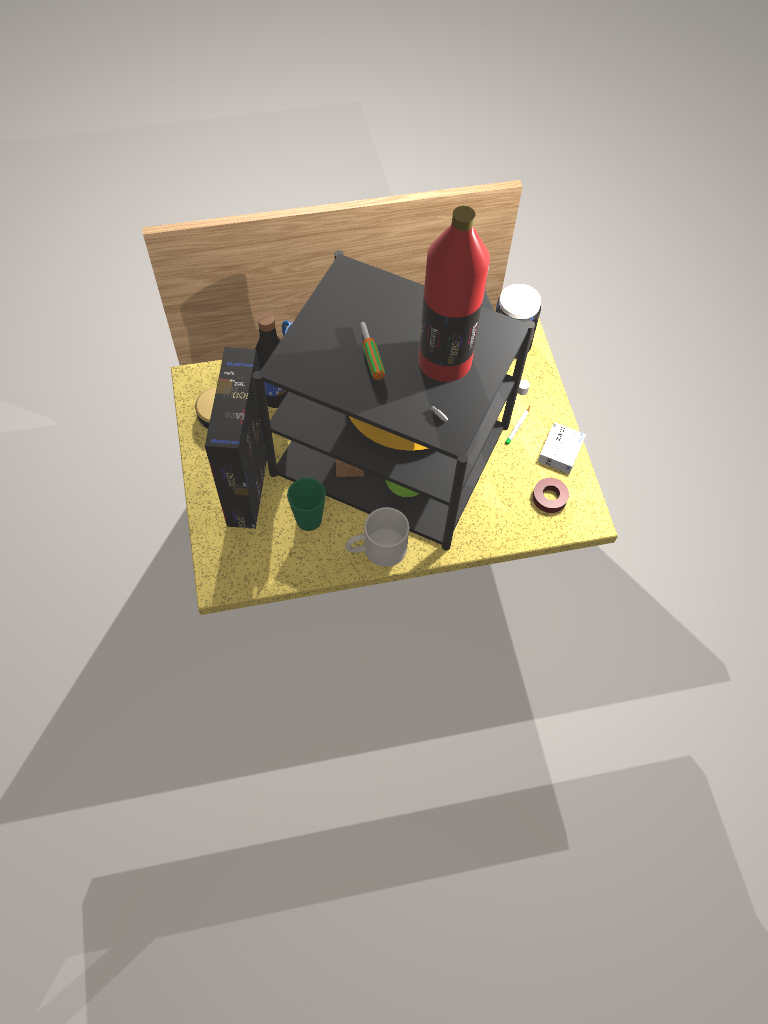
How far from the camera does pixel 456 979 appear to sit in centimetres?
205.9

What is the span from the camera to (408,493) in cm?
165.5

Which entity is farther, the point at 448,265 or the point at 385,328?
the point at 385,328

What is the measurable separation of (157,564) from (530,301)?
1.31m

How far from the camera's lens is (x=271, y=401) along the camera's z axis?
5.851 feet

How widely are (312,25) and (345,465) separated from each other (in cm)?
274.8

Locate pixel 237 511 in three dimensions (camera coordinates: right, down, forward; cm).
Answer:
(-26.0, -0.1, 161.8)

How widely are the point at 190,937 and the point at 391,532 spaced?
44.10 inches

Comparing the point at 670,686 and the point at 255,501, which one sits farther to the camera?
the point at 670,686

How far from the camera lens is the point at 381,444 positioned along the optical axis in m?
1.55

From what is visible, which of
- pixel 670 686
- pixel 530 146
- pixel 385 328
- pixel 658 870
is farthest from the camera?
pixel 530 146

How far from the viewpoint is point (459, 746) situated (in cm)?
230.9

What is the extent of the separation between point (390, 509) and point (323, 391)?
10.60 inches

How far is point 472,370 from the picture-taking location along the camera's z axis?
1475mm

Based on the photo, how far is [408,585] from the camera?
2517 mm

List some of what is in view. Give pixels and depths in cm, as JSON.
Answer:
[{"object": "box", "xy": [561, 448], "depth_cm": 173.9}]

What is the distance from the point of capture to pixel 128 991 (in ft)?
6.67

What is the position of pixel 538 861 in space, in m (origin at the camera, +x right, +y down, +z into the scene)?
(0.369, 0.836, 2.183)
